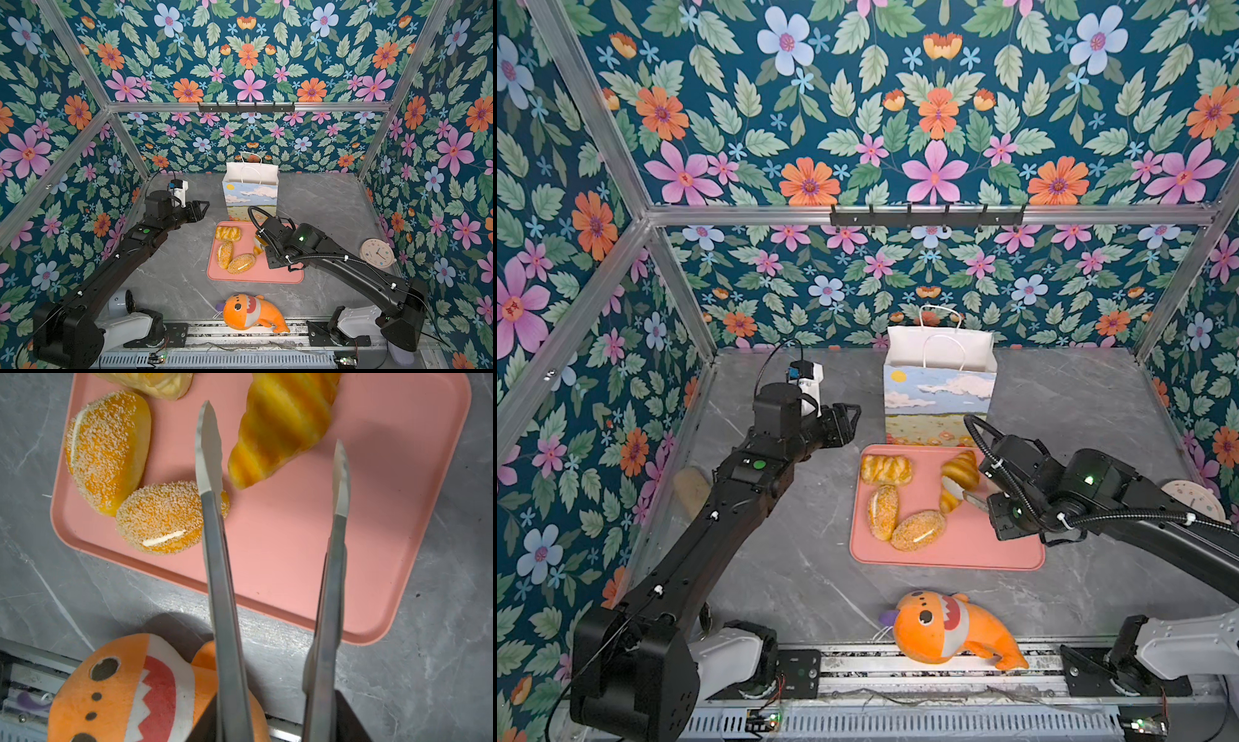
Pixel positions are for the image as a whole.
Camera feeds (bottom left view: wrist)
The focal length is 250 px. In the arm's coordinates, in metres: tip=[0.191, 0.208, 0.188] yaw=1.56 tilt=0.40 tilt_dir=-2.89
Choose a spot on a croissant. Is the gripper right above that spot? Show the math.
Croissant: pixel (284, 411)
Where the gripper would land: (292, 595)
Offset right in the image ≈ -0.005 m
Offset up in the image ≈ 0.157 m
Image right, in the arm's axes = (cos(yaw), sin(yaw)) = (cos(1.56), sin(1.56)) = (0.011, 1.000)
Image up, in the arm's axes = (-sin(yaw), cos(yaw)) = (-1.000, 0.011)
Move = offset right * image right + offset up * image up = -0.005 * (0.011, 1.000) + 0.157 * (-1.000, 0.011) = (-0.157, -0.003) m
New position = tip + move = (0.191, 0.208) + (-0.157, -0.003) = (0.034, 0.205) m
Distance to move = sqrt((-0.157)^2 + (-0.003)^2) = 0.157 m
Lined up (within 0.02 m)? 0.157 >= 0.02, so no
